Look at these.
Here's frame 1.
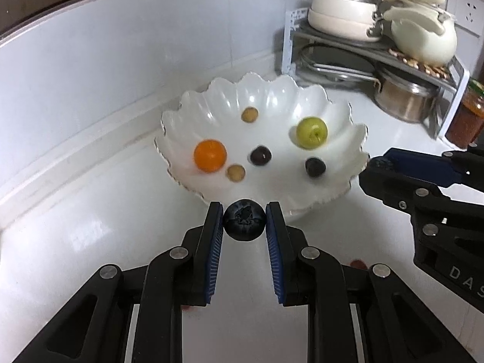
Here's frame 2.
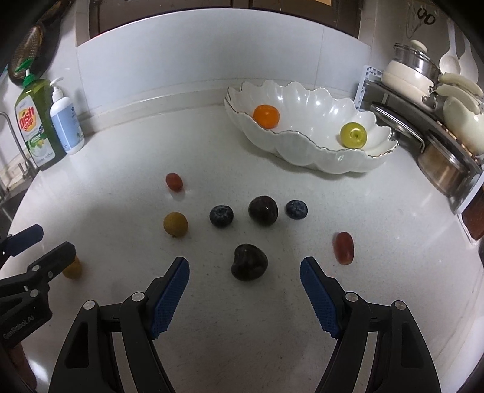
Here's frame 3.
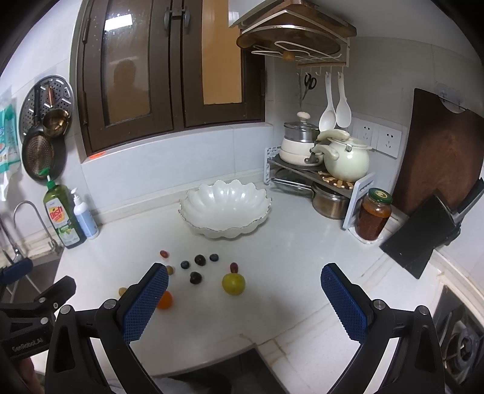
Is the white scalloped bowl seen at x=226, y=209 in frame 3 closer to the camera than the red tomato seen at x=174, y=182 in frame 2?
No.
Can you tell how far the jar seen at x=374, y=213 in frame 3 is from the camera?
Around 43.1 cm.
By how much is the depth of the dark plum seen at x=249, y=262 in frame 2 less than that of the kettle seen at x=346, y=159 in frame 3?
34.6 cm.
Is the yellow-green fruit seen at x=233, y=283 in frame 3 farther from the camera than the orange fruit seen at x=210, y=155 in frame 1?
Yes.
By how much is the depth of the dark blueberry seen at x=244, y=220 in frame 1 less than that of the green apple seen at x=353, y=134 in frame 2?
13.2 cm.
